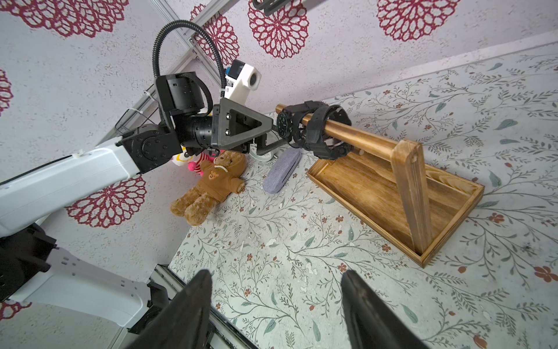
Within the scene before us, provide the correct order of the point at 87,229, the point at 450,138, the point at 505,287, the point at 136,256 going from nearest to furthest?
the point at 505,287 → the point at 450,138 → the point at 87,229 → the point at 136,256

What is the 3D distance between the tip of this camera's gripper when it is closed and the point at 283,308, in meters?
0.36

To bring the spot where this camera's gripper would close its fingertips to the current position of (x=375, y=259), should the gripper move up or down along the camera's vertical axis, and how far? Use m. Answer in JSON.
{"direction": "down", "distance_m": 0.099}

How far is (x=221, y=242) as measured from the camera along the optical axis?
60.3cm

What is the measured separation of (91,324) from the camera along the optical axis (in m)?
0.59

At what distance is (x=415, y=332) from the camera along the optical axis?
0.907 ft

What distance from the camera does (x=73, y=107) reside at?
1.835ft

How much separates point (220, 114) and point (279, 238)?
326 mm

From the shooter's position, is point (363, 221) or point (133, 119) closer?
point (363, 221)

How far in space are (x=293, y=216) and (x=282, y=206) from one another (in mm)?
52

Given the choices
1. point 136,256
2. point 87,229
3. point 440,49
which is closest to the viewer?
point 440,49

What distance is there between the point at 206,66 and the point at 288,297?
87.5 cm

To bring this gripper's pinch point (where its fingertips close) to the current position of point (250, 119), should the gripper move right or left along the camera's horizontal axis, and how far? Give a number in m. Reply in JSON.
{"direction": "left", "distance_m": 0.043}

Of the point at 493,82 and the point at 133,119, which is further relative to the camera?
the point at 133,119

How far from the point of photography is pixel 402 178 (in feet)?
0.61

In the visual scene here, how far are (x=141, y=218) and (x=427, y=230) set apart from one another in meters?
0.81

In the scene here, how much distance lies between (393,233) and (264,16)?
67.6 centimetres

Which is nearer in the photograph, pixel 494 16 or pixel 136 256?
pixel 494 16

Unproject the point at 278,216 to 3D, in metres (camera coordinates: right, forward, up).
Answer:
(0.006, 0.533, -0.116)

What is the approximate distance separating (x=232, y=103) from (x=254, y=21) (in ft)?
1.69

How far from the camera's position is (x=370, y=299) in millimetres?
73

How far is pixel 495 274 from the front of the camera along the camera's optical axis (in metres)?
0.27

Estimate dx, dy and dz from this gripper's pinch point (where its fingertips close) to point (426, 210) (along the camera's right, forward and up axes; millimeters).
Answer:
(176, 134, 7)

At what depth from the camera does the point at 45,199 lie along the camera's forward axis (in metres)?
0.27

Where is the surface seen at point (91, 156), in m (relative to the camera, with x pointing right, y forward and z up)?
(-0.267, 0.281, 0.019)

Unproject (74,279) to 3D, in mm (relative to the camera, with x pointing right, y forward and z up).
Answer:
(-324, 311, -162)

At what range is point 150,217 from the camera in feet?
2.33
